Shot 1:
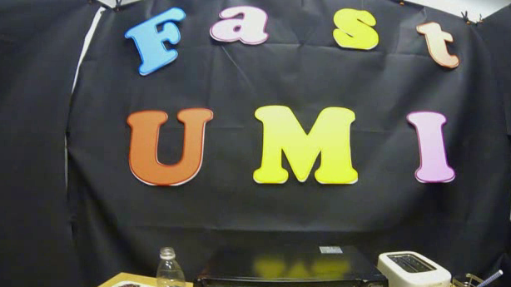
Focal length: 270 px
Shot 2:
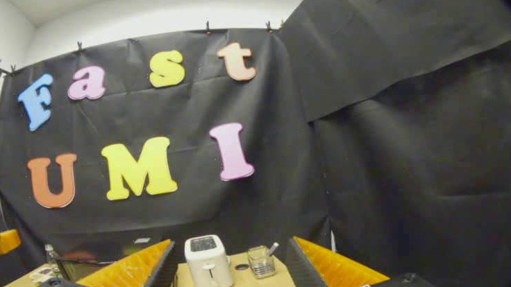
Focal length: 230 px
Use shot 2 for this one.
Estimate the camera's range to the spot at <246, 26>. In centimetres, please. 138.1
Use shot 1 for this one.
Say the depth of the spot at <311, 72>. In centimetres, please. 91.5
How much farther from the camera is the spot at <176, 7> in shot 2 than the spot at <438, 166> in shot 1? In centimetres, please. 53.8
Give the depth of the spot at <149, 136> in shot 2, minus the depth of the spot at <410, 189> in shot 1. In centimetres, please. 28.7
